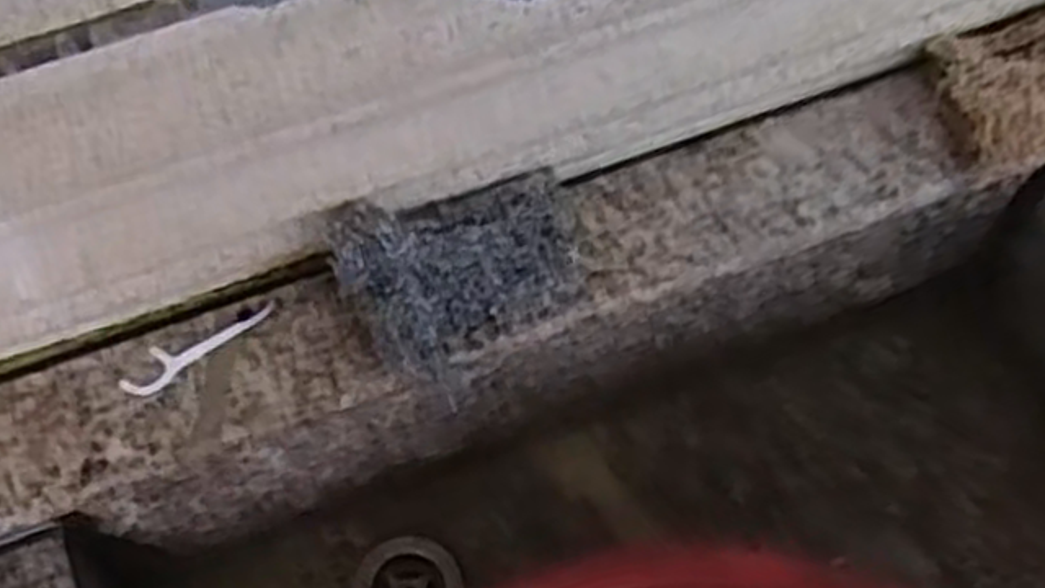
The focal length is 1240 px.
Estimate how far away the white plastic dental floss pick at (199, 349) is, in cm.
49.6
